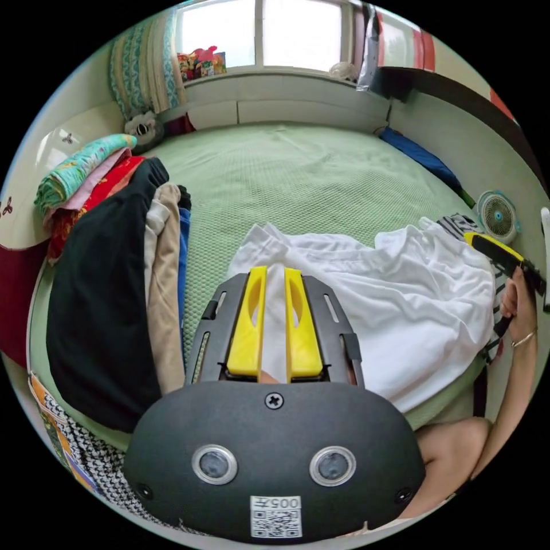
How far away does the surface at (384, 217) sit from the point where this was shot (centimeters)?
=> 32.7 centimeters
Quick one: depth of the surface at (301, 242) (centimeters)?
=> 29.3 centimeters
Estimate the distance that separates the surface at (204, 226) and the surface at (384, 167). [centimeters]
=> 78.9 centimeters
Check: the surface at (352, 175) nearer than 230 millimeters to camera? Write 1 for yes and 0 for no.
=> 0
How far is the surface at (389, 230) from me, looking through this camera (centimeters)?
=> 30.2 centimeters
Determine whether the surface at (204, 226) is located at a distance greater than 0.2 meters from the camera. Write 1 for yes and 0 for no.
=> 1
